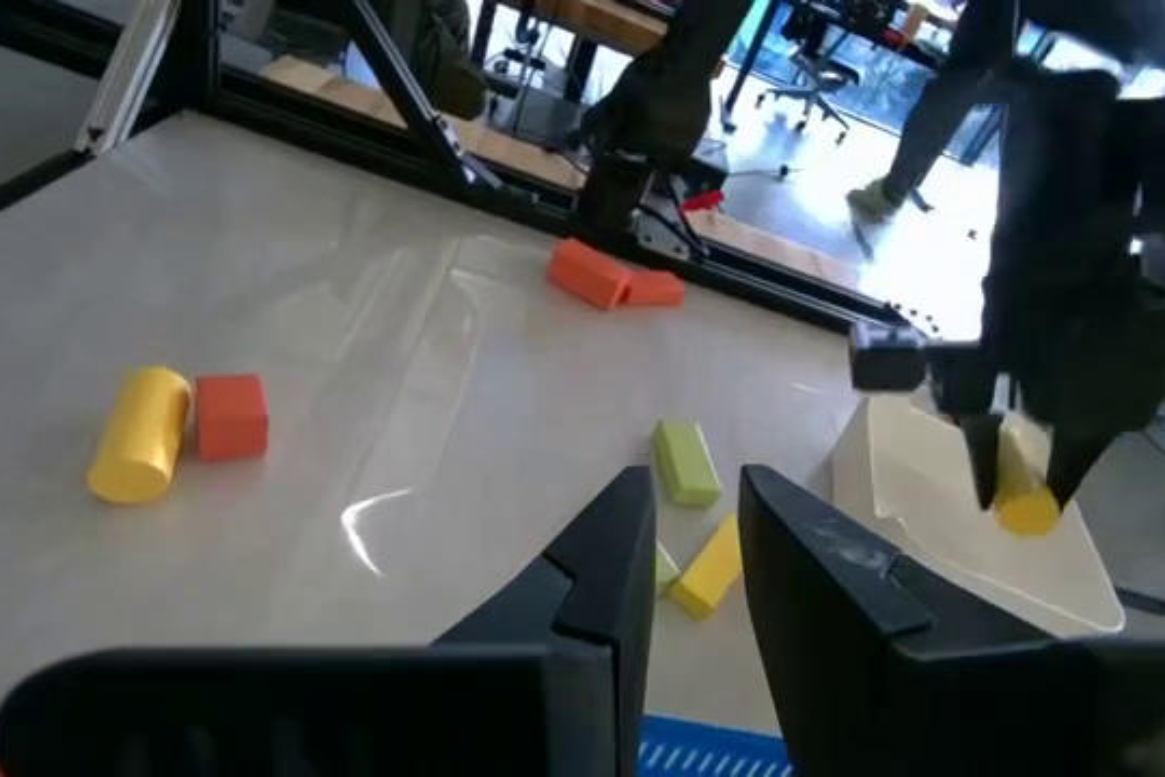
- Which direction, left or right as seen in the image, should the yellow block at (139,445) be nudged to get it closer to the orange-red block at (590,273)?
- right
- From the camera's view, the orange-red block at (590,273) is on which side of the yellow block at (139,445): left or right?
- right
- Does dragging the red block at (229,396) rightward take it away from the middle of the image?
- no
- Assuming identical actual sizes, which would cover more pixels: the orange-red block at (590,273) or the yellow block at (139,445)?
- the yellow block
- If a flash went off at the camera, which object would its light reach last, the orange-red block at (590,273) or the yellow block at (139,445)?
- the orange-red block
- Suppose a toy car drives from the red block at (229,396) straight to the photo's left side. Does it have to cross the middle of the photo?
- no
